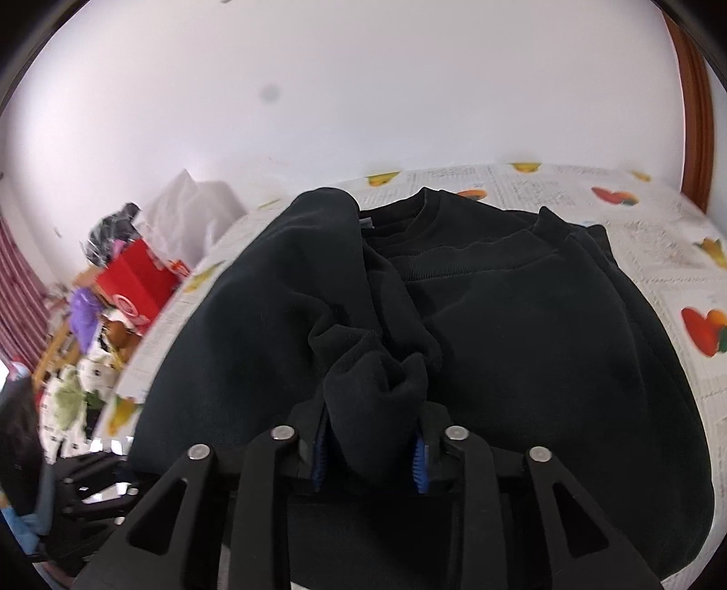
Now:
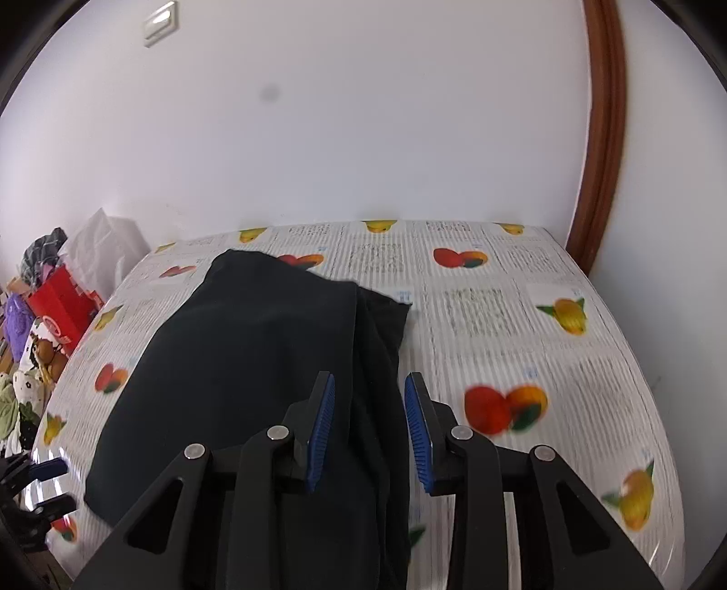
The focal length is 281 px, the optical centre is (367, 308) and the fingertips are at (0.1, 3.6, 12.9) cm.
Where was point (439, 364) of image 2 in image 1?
[651, 285]
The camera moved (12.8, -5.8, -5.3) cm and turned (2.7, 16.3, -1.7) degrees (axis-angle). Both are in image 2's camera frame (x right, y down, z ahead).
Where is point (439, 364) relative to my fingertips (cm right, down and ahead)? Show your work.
In image 1: (651, 285)
Lens distortion: too large to triangulate
Depth by eye: about 26.2 cm
Right of the camera: about 6.9 cm
Down from the camera: about 5.4 cm
Offset = (right, down, depth) - fingertips = (6.9, 5.4, 26.2) - (0.1, 3.6, 12.9) = (6.8, 1.8, 13.3) cm
Would the fingertips close on that exact spot? no
